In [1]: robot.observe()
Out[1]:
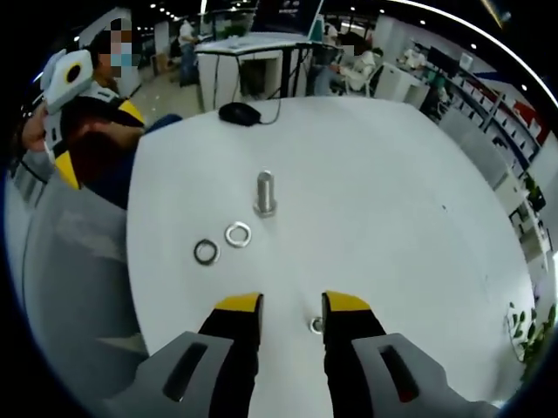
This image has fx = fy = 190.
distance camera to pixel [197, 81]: 2482 mm
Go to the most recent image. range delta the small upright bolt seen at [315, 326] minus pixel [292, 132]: -195 mm
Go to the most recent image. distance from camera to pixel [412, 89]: 2218 mm
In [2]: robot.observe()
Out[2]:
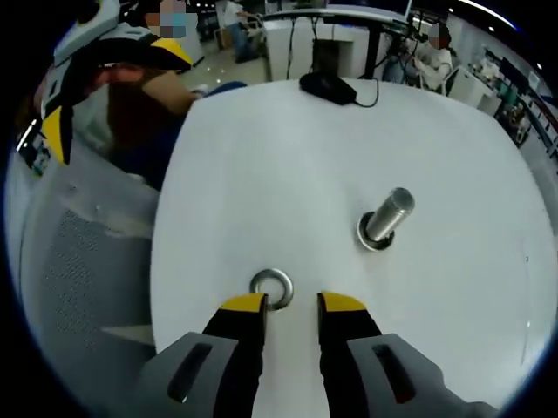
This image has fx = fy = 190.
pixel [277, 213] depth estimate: 177 mm
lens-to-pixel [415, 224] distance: 159 mm
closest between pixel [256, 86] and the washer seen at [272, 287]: the washer seen at [272, 287]
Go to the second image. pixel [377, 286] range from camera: 137 mm
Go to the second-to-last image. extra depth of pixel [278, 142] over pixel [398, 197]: 48 mm
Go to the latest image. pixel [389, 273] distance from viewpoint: 141 mm
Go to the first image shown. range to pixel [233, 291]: 197 mm
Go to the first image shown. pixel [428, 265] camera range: 232 mm
